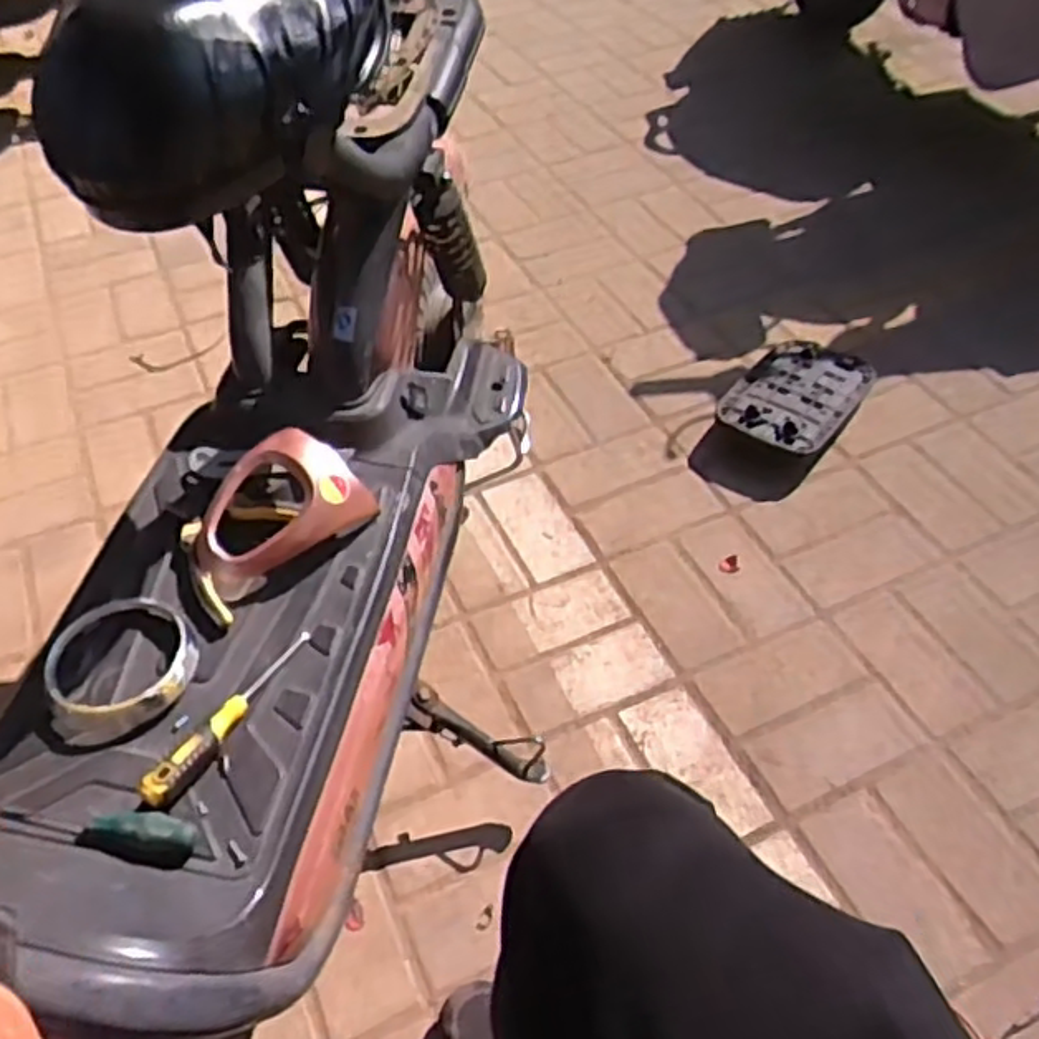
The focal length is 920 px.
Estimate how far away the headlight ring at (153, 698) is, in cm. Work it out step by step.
Edges: (43, 669), (196, 669)
Physical span across the line of sight ~ 11.9 cm
Apparent span = 196 - 43 = 153 px
Depth = focal length * physical span / apparent span = 920 * 11.9 / 153 = 71.6 cm
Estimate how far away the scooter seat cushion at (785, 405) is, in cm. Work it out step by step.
Edges: (747, 371), (849, 421)
Physical span across the line of sight ~ 16.7 cm
Apparent span = sqrt((849 - 747)**2 + (421 - 371)**2) = 114 px
Depth = focal length * physical span / apparent span = 920 * 16.7 / 114 = 134.8 cm
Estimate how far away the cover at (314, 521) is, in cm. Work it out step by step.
Edges: (195, 555), (347, 463)
Physical span across the line of sight ~ 15.0 cm
Apparent span = sqrt((347 - 195)**2 + (555 - 463)**2) = 178 px
Depth = focal length * physical span / apparent span = 920 * 15.0 / 178 = 77.5 cm
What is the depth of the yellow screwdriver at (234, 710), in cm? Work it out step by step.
Edges: (310, 638), (141, 809)
Physical span across the line of sight ~ 17.8 cm
Apparent span = sqrt((310 - 141)**2 + (809 - 638)**2) = 240 px
Depth = focal length * physical span / apparent span = 920 * 17.8 / 240 = 68.2 cm
